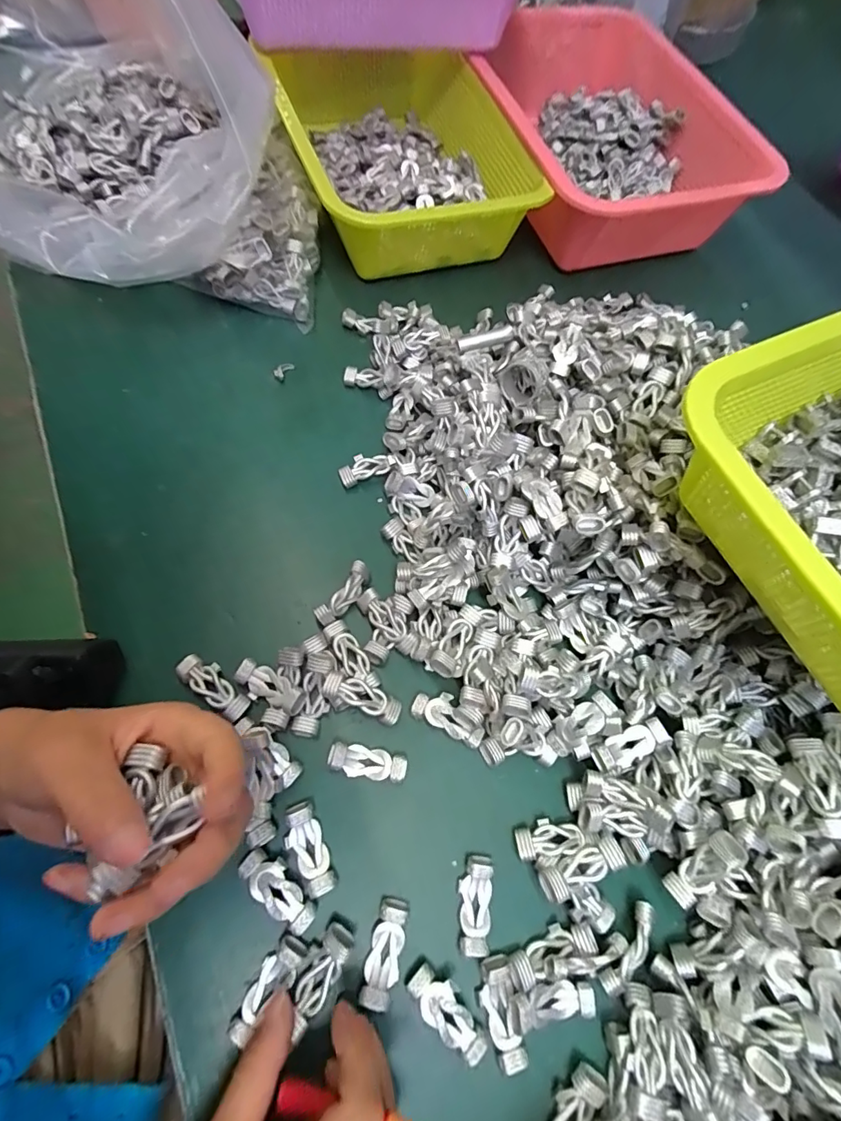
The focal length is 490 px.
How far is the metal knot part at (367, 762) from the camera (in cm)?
26.9
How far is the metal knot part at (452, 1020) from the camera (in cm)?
22.9
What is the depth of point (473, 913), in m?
0.244
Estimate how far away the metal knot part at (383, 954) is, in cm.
23.6
